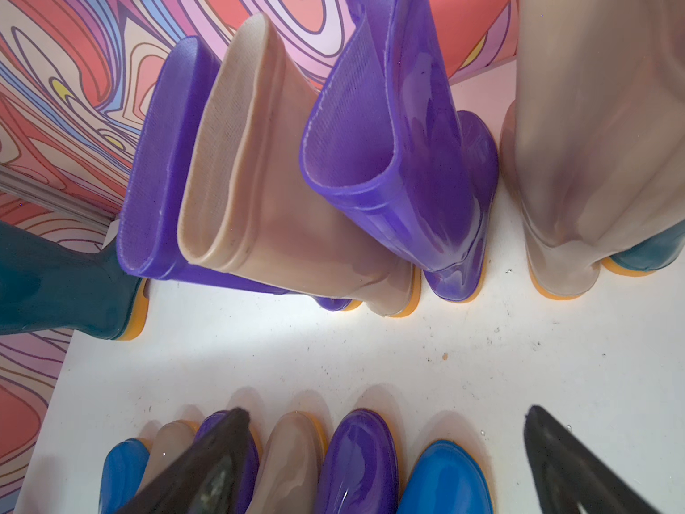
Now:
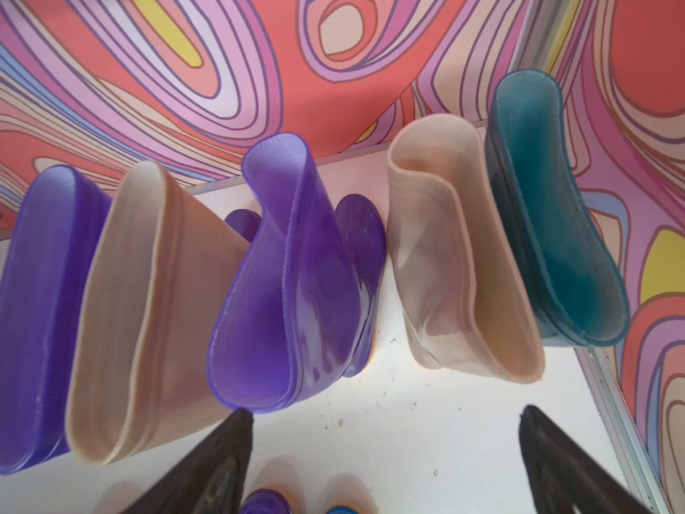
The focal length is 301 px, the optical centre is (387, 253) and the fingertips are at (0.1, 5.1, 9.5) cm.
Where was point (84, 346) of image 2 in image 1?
[195, 169]
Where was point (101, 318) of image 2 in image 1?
[210, 151]
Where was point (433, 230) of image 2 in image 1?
[596, 32]
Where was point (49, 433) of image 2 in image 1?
[168, 247]
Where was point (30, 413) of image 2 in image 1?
[154, 221]
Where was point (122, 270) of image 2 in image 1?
[231, 117]
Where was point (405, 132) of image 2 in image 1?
out of view
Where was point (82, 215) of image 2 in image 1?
[200, 82]
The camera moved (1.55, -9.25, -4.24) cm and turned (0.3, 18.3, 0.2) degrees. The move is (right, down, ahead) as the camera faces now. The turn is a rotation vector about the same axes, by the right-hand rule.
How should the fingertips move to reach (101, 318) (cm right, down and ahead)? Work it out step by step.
Match in image 1: (210, 151)
Lens distortion: small
Without the rotation = (210, 151) rotated by (-0.3, -18.3, -0.2) degrees = (44, 123)
Parallax in y = 123 − 318 = -195 px
Pixels from centre = 123 − 253 = -130 px
Depth = (focal length × move down − pixels from centre × move ahead) ÷ parallax = (301 × (-9.25) − (-130) × (-4.24)) ÷ (-195) = (-2784.25 − 551.2) ÷ (-195) = -3335.45 ÷ (-195) = 17.1 cm
Right of the camera ≈ -16.3 cm
Down from the camera ≈ 3.5 cm
Offset = (right, down, depth) − fingertips = (-16.3, 3.5, 17.1) − (0.1, 5.1, 9.5) = (-16.4, -1.6, 7.6) cm
If I closed now, would that point be between the fingertips? no
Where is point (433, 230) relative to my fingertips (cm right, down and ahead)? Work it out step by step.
Match in image 1: (596, 32)
Lens distortion: small
Without the rotation = (596, 32) rotated by (-0.3, -18.3, -0.2) degrees = (475, 65)
Parallax in y = 65 − 230 = -165 px
Pixels from centre = 65 − 253 = -188 px
Depth = (focal length × move down − pixels from centre × move ahead) ÷ parallax = (301 × (-9.25) − (-188) × (-4.24)) ÷ (-165) = (-2784.25 − 797.12) ÷ (-165) = -3581.37 ÷ (-165) = 21.7 cm
Right of the camera ≈ 3.3 cm
Down from the camera ≈ -1.5 cm
Offset = (right, down, depth) − fingertips = (3.3, -1.5, 21.7) − (0.1, 5.1, 9.5) = (3.2, -6.6, 12.2) cm
If I closed now, would that point be between the fingertips? no
